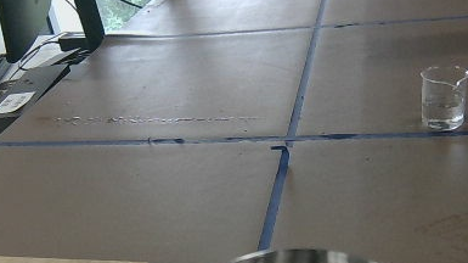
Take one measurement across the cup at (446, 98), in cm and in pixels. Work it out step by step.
Actual size ~ 4.7 cm
Endpoints: (421, 98), (466, 98)
Size in the image = 466 - 421 = 45 px
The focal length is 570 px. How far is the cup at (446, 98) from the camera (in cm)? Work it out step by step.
Depth = focal length * actual size / size in the image = 570 * 4.7 / 45 = 59.5 cm
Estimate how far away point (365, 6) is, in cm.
105.1
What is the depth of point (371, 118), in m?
0.675
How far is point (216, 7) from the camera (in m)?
1.168
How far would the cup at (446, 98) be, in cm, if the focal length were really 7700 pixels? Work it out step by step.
Depth = focal length * actual size / size in the image = 7700 * 4.7 / 45 = 804.2 cm
